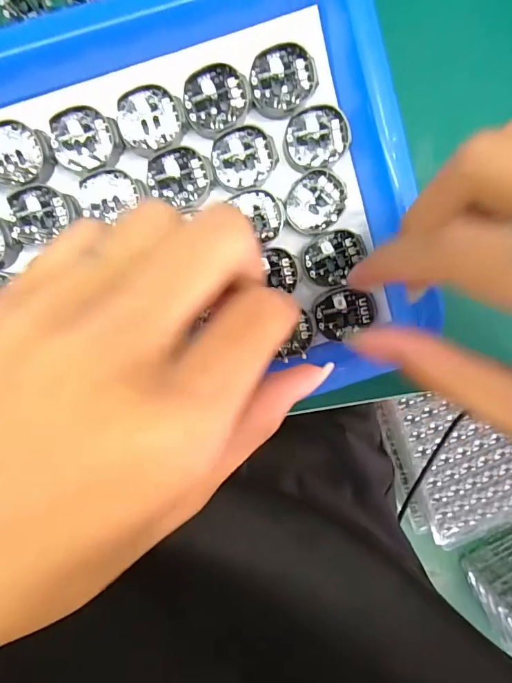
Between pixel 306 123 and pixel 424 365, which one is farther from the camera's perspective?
pixel 306 123

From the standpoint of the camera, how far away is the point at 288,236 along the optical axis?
20.3 centimetres

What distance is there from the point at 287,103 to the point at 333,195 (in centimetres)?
4.4

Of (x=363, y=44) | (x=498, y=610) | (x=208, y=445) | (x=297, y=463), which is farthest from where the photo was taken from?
(x=498, y=610)

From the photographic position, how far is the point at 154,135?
0.185 meters

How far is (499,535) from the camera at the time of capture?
1014 millimetres

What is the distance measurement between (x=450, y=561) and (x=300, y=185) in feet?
3.675

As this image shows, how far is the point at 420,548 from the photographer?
3.432 feet

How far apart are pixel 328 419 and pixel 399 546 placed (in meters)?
0.109

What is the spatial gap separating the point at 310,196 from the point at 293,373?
0.091m

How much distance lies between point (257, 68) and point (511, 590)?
42.07 inches

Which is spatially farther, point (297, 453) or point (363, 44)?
point (297, 453)

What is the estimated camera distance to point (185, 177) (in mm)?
189

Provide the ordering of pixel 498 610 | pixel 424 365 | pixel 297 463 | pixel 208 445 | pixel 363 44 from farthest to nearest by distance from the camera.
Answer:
pixel 498 610, pixel 297 463, pixel 363 44, pixel 424 365, pixel 208 445

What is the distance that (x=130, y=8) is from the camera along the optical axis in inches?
6.66

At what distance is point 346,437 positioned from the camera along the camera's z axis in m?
0.341

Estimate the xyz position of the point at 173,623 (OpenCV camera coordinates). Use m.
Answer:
(-0.039, 0.134, 0.204)

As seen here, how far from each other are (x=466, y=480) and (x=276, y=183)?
0.704 m

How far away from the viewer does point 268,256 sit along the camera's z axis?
197 millimetres

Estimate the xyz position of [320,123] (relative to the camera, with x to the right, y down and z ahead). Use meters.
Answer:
(0.028, -0.096, 0.189)

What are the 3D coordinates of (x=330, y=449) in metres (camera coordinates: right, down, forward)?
(0.057, 0.083, 0.330)

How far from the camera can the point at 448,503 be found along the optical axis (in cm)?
72.7

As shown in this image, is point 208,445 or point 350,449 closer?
point 208,445
